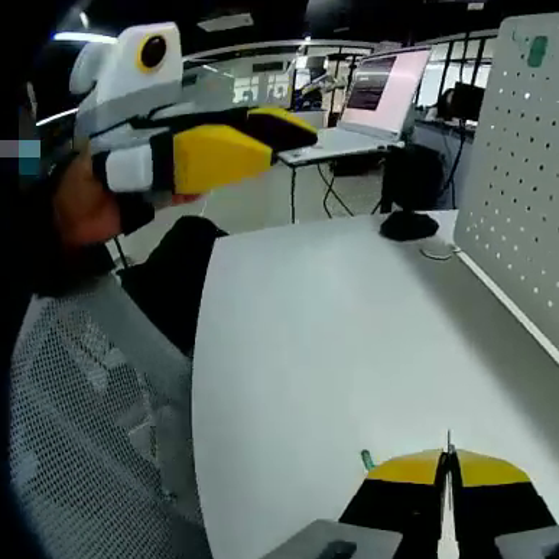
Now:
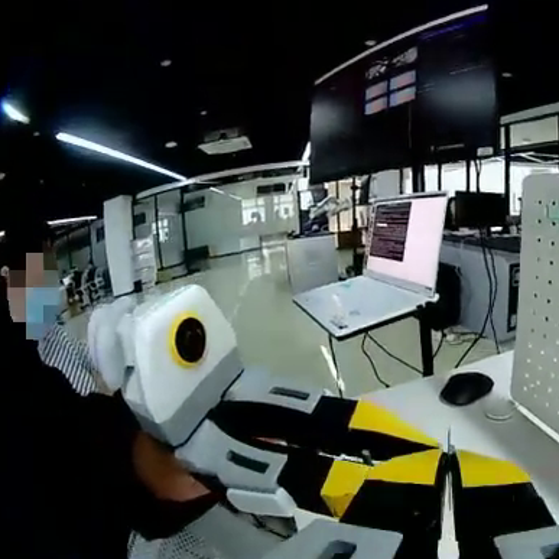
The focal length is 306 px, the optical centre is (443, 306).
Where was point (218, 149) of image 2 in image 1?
[219, 26]
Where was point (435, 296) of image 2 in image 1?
[400, 142]
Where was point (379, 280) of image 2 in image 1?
[349, 130]
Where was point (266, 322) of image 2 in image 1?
[241, 193]
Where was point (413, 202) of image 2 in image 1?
[398, 57]
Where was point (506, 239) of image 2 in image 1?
hidden
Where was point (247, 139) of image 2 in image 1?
[250, 16]
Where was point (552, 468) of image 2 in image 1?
[481, 316]
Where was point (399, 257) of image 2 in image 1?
[373, 107]
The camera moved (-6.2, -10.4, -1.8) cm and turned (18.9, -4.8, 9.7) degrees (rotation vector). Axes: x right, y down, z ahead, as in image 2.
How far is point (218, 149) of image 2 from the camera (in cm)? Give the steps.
In image 1: (219, 26)
Lens distortion: too large to triangulate
Estimated depth ≈ 391.3 cm
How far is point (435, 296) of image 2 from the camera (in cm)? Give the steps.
In image 1: (400, 142)
Lens distortion: too large to triangulate
Estimated depth ≈ 69.8 cm
